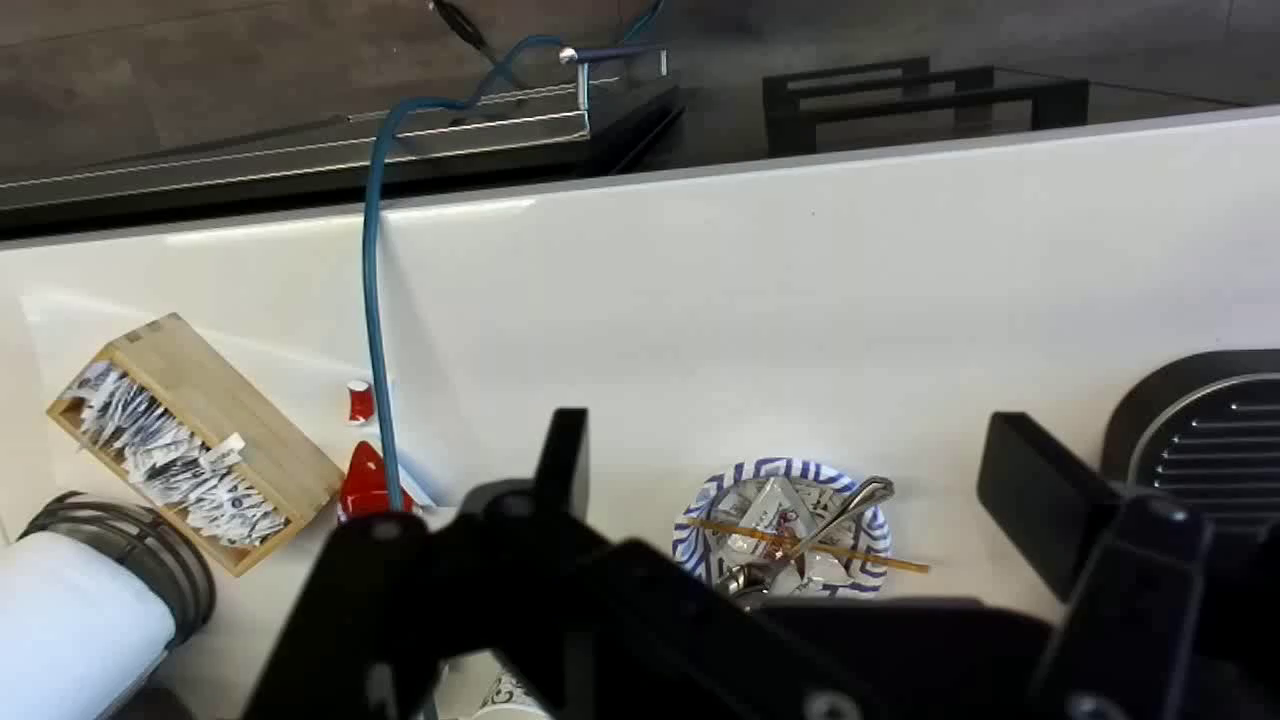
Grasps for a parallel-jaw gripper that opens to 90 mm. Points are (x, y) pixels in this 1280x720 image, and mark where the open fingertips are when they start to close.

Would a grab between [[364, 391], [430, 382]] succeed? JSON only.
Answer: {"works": true}

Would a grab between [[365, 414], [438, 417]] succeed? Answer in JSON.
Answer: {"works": true}

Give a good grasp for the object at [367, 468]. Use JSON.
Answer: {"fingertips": [[363, 424], [435, 428]]}

